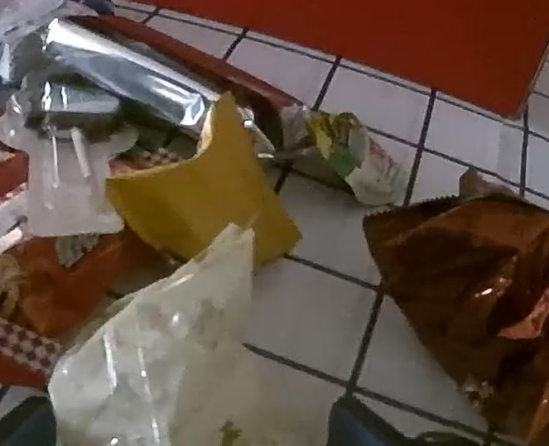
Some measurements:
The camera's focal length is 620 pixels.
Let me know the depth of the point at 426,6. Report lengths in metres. 0.247
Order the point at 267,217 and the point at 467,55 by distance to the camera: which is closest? point at 267,217
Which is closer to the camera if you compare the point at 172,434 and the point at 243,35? point at 172,434
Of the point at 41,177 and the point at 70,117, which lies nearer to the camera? point at 41,177
